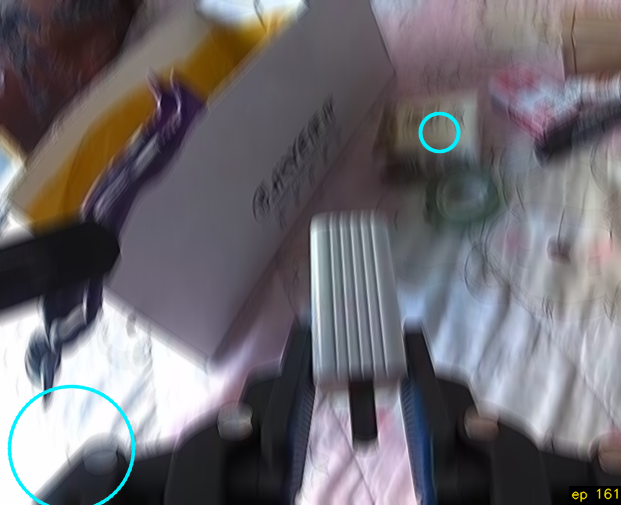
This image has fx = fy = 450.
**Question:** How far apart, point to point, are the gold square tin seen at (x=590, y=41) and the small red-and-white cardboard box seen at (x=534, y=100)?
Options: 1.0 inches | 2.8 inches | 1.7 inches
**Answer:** 2.8 inches

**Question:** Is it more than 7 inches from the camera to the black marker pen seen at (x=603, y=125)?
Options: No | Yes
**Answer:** Yes

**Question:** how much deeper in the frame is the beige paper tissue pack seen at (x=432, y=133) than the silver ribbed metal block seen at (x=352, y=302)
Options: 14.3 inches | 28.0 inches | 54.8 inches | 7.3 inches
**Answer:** 7.3 inches

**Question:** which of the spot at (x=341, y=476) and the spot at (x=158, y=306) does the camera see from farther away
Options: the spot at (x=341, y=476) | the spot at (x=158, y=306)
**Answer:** the spot at (x=158, y=306)

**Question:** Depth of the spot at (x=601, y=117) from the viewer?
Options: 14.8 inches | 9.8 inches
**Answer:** 9.8 inches

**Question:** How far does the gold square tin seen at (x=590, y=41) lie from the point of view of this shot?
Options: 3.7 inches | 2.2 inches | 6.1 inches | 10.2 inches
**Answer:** 10.2 inches

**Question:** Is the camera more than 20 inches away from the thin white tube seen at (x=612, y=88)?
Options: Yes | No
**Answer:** No

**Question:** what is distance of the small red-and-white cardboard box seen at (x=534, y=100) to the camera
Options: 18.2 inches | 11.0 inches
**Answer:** 11.0 inches

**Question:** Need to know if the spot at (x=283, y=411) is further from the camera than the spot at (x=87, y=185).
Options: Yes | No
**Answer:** No

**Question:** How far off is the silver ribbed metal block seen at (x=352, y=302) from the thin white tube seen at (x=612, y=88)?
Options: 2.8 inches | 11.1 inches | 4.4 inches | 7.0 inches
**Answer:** 11.1 inches

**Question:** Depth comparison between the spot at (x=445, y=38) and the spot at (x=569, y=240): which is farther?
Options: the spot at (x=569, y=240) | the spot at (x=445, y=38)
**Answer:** the spot at (x=445, y=38)

